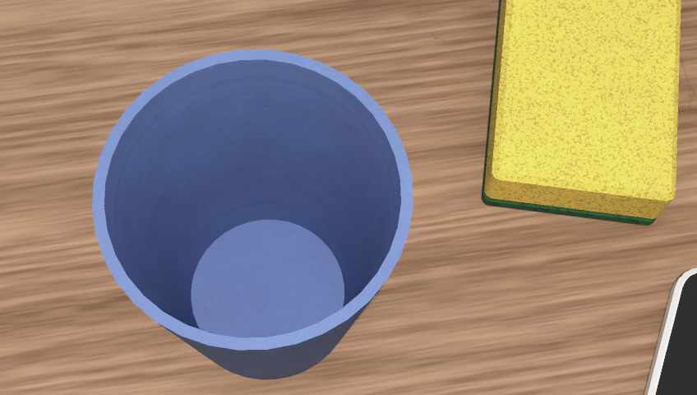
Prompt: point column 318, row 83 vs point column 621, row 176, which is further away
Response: Point column 621, row 176.

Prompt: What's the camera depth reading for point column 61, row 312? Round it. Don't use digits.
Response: Fifteen inches.

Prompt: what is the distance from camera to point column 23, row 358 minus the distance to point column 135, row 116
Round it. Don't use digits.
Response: Three inches.

